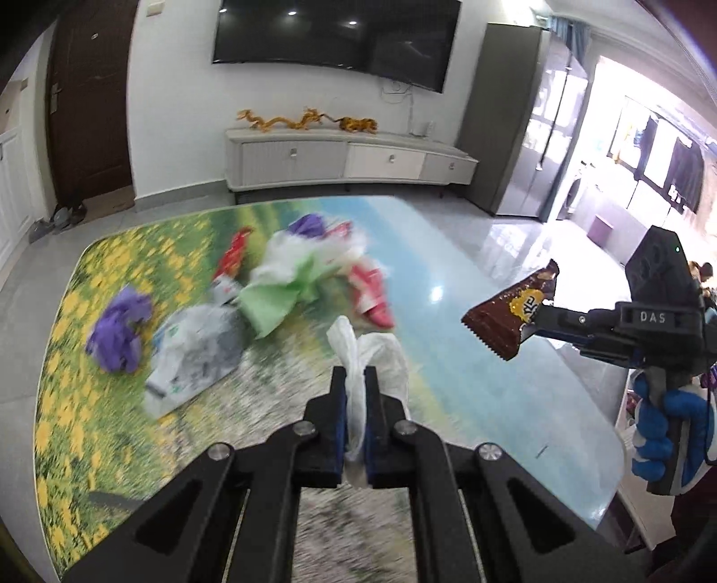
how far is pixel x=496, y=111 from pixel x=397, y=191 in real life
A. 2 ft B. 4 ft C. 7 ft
B

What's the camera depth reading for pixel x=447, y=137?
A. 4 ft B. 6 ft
B

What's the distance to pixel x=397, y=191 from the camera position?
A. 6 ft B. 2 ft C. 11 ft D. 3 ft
A

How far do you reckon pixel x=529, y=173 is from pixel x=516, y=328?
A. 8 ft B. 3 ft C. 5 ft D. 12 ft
A

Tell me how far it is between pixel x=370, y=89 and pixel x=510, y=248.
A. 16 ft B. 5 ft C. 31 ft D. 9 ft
B

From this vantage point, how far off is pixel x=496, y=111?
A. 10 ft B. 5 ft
B

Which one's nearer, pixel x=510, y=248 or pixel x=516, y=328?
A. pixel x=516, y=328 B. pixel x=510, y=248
A

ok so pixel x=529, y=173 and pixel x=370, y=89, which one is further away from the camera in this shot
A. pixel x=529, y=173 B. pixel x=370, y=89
A

